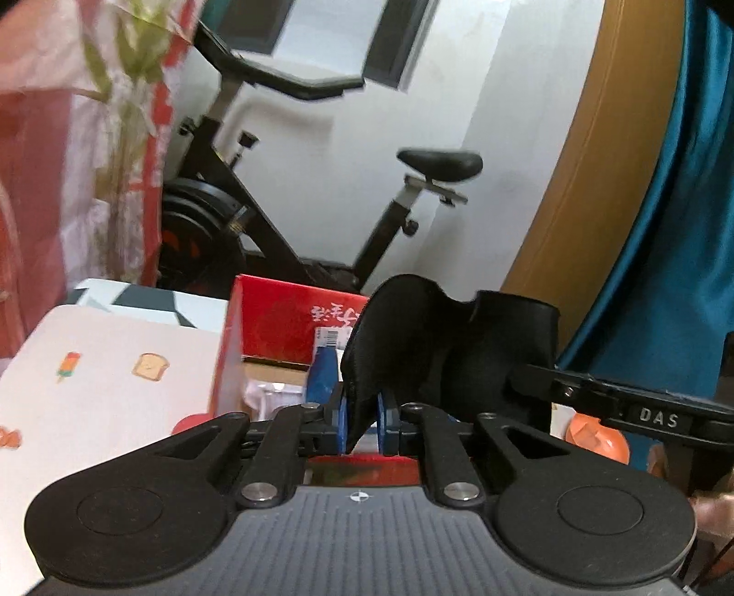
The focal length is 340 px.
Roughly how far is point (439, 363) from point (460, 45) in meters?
1.25

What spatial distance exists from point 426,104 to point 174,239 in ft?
3.06

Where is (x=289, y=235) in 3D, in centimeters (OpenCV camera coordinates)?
(-25.5, -26.6, 120.1)

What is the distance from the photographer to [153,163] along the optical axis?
59.9 cm

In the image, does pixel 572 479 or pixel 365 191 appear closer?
pixel 572 479

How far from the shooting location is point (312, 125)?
1019 mm

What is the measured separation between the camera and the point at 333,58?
3.261 feet

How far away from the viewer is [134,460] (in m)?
0.06

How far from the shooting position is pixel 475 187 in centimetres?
102.7

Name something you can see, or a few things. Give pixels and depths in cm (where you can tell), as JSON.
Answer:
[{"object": "white table", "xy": [92, 381], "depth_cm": 30.3}, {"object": "open red strawberry box", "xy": [294, 317], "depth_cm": 39.9}, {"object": "black padded eye mask", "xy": [427, 339]}]

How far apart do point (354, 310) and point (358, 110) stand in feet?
2.97

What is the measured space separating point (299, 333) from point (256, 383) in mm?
83

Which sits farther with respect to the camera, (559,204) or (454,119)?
(454,119)

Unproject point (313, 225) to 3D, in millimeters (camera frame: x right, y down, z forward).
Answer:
(-169, -301, 1195)

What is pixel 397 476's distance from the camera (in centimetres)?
22.9

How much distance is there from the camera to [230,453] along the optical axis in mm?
78

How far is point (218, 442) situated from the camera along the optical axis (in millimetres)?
78

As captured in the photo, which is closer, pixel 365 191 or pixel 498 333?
pixel 498 333
